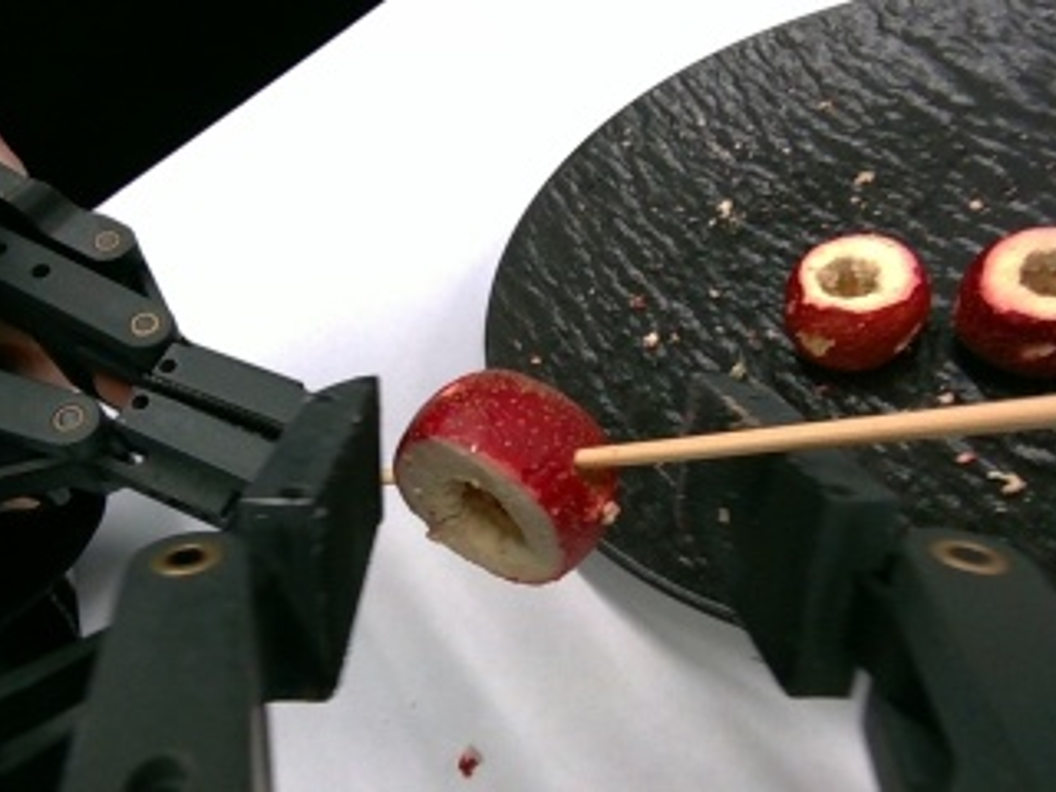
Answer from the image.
gripper opening for the fruit located at (499,493): 3 cm
camera depth of the plate: 20 cm
